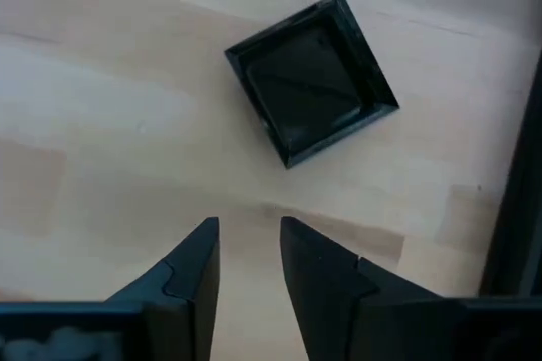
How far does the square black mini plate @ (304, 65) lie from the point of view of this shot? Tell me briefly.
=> About 16.2 centimetres from the camera.
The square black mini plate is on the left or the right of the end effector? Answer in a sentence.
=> It's right for the square black mini plate.
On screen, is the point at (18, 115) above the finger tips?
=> Yes.
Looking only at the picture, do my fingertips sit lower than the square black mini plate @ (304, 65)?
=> Yes.
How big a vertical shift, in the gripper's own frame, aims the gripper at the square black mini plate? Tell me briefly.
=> 5.1 centimetres up.
